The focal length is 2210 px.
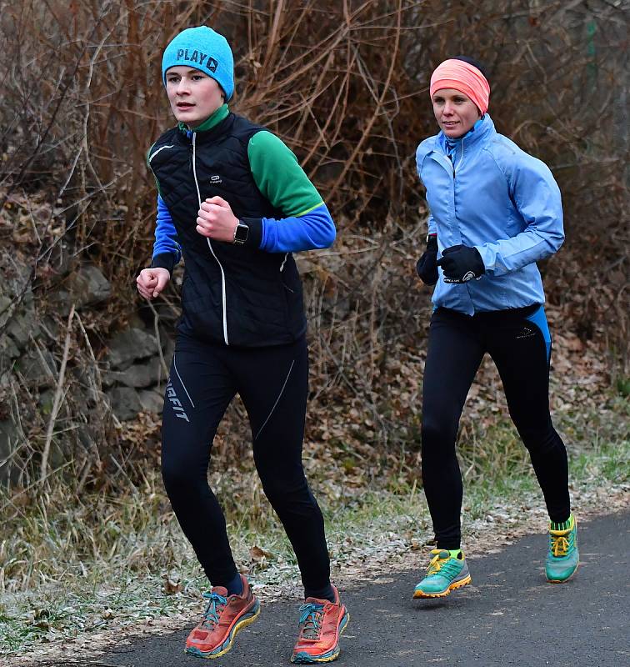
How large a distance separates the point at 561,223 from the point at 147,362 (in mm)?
7171

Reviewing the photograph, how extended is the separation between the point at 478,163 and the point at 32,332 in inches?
217

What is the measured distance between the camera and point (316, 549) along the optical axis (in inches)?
307

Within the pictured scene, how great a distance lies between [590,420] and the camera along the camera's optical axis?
18500 millimetres

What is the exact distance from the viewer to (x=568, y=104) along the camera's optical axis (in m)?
22.5

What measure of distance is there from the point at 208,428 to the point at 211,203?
0.81 metres

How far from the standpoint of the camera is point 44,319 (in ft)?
47.0

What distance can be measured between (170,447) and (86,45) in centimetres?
753

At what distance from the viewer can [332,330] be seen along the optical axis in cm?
1709

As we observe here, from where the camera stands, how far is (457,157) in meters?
9.30

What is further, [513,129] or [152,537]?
[513,129]

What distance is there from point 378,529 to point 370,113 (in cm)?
832

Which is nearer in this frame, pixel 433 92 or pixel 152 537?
pixel 433 92

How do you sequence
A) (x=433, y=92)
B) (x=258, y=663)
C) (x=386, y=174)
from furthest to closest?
(x=386, y=174)
(x=433, y=92)
(x=258, y=663)

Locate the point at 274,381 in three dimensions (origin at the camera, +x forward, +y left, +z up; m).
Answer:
(7.58, 0.14, -0.16)

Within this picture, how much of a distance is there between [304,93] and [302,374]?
34.0ft

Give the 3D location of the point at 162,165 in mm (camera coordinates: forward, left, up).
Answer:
(7637, 529, 581)

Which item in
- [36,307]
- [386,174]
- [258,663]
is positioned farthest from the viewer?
[386,174]

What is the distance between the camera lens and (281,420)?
7.61 m

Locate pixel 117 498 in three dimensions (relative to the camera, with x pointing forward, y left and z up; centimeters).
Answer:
(1364, 122, -102)

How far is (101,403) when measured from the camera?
46.2 ft

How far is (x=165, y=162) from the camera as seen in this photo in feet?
25.0

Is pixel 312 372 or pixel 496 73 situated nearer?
pixel 312 372
